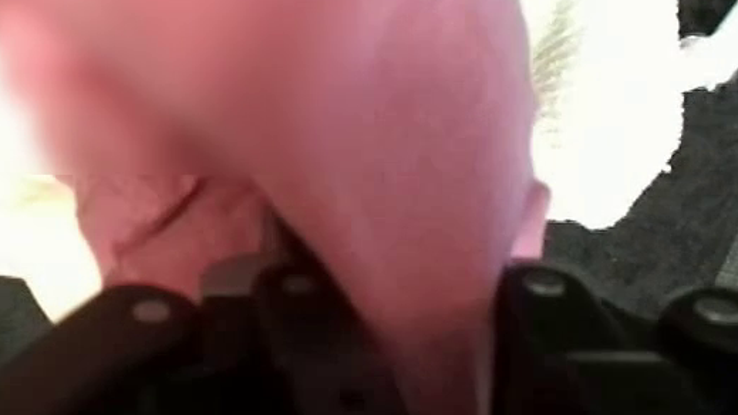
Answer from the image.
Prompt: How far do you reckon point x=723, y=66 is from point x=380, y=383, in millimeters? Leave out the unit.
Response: 454

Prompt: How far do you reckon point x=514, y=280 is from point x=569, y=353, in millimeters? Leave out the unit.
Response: 23

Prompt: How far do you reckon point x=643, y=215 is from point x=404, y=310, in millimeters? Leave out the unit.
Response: 442

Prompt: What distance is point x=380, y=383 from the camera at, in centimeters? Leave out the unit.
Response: 10.4

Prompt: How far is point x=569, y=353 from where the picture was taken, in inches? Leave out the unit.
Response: 4.7

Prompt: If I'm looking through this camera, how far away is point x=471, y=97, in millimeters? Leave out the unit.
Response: 145

